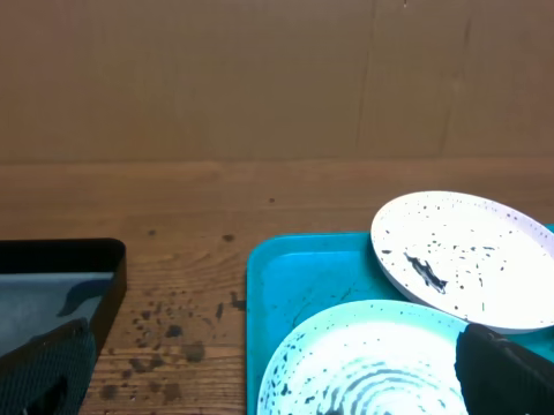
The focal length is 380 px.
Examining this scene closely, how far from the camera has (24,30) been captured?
0.517 m

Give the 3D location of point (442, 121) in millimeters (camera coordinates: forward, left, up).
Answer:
(605, -267, 139)

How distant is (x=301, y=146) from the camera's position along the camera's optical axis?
0.617 metres

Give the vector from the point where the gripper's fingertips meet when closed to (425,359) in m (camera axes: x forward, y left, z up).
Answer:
(0.180, -0.111, -0.078)

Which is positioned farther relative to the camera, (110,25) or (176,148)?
(176,148)

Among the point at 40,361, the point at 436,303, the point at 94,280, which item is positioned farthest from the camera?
the point at 94,280

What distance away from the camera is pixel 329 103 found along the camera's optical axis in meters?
0.584

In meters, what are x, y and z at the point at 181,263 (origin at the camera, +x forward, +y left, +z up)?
(0.383, 0.098, -0.057)

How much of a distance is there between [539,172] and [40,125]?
0.782 m

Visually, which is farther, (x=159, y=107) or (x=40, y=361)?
(x=159, y=107)

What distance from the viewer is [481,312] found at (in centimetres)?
31.4

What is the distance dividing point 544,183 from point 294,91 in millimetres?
391

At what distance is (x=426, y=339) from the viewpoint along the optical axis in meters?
0.286

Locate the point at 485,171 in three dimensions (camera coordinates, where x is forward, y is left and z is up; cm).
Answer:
(58.3, -32.5, 5.7)

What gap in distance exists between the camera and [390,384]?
0.850 feet

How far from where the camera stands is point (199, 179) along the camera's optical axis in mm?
553

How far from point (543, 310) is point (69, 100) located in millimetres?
644

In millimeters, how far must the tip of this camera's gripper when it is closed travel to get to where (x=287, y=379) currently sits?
184

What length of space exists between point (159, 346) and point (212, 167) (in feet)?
1.125

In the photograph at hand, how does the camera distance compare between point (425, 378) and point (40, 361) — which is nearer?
point (40, 361)

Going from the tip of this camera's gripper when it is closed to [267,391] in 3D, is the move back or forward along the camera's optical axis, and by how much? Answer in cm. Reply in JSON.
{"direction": "forward", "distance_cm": 14.6}

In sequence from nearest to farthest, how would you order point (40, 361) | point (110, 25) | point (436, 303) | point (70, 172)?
1. point (40, 361)
2. point (436, 303)
3. point (110, 25)
4. point (70, 172)

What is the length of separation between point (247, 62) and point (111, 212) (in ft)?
0.938

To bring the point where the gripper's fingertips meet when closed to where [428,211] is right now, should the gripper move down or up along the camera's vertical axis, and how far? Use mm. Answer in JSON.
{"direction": "up", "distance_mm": 29}

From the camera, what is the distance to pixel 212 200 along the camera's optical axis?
0.500 meters

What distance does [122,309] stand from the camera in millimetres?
328

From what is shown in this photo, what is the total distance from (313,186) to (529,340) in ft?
1.027
